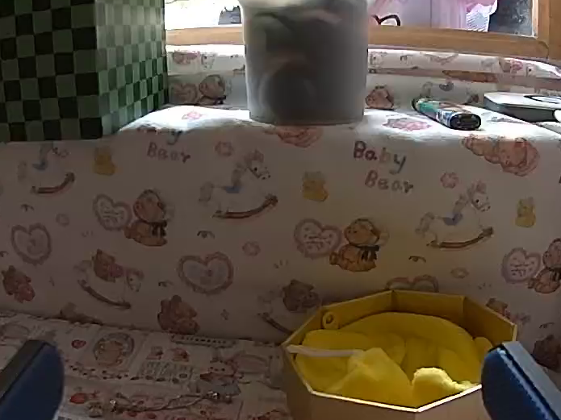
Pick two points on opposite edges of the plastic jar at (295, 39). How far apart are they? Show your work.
Actual span ≈ 7.6 cm
Endpoints: (244, 39), (367, 39)
Span in the image = 367 − 244 = 123 px
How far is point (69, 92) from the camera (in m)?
0.26
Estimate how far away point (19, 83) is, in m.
0.26
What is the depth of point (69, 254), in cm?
32.0
